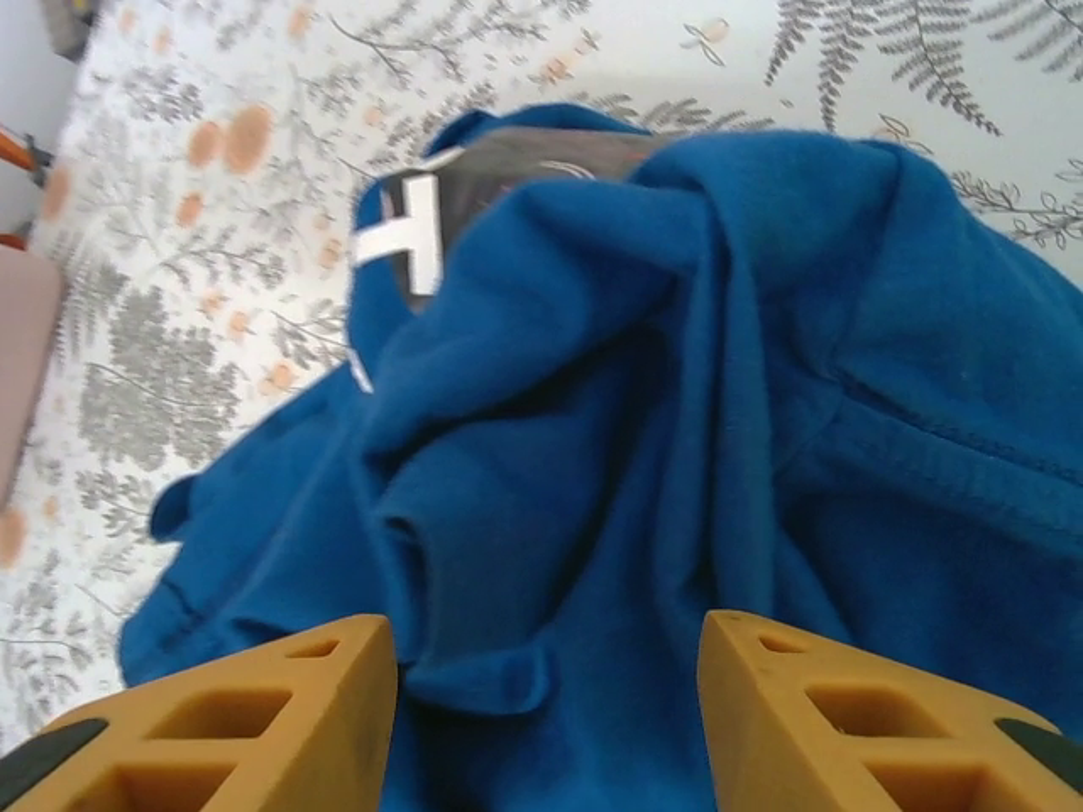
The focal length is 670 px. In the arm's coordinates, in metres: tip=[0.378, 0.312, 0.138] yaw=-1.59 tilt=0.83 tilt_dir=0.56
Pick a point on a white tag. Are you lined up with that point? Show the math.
White tag: pixel (406, 229)
Spot straight below the gripper: (759, 593)
Error right in the image ≈ -0.054 m
Error up in the image ≈ 0.089 m
Image right, in the arm's axes = (cos(yaw), sin(yaw)) = (cos(-1.59), sin(-1.59)) = (-0.019, -1.000)
Image up, in the arm's axes = (-sin(yaw), cos(yaw)) = (1.000, -0.019)
Move = error right · image right + error up · image up = -0.054 · (-0.019, -1.000) + 0.089 · (1.000, -0.019) = (0.090, 0.052) m
Goal = tip + move = (0.378, 0.312) + (0.090, 0.052) = (0.468, 0.364) m
Distance to move = √(0.090² + 0.052²) = 0.104 m
Lined up (within 0.02 m)? 0.104 ≥ 0.02, so no
